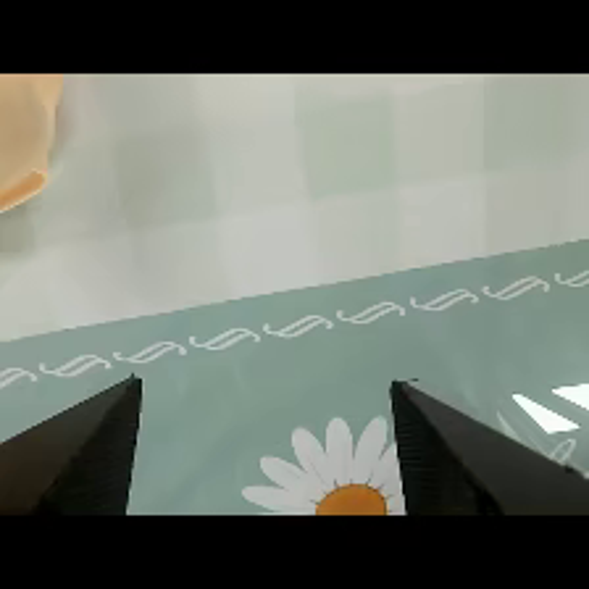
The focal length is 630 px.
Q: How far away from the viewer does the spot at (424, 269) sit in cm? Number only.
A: 29.3
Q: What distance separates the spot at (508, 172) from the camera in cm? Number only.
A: 28.1
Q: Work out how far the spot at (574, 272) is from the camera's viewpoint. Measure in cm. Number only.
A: 30.1
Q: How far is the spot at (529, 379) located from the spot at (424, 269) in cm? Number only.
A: 8.5
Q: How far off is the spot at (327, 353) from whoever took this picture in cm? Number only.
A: 30.3
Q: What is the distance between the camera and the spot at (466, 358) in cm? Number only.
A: 31.1
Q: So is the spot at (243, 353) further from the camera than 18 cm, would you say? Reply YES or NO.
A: YES.
